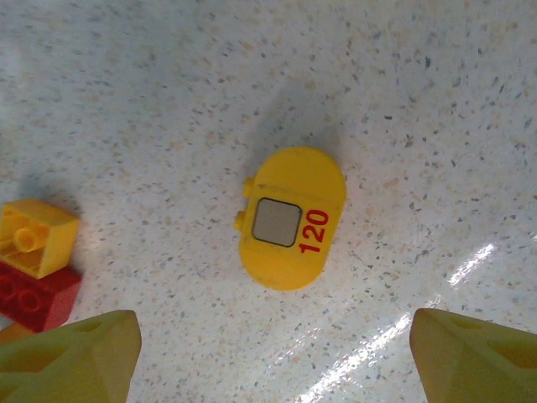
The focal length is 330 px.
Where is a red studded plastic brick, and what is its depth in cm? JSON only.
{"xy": [38, 304], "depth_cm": 18.0}
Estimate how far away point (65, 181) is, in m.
0.188
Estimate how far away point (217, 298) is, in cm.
18.4
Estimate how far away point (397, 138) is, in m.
0.154
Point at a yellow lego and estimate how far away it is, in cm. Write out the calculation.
Position in the image: (38, 231)
Edges: (23, 271), (46, 203)
Span in pixels = sqrt((46 - 23)**2 + (271 - 203)**2) = 72 px
True span ~ 3.8 cm
Distance from the camera = focal length * true span / span in pixels = 330 * 3.8 / 72 = 17.4 cm
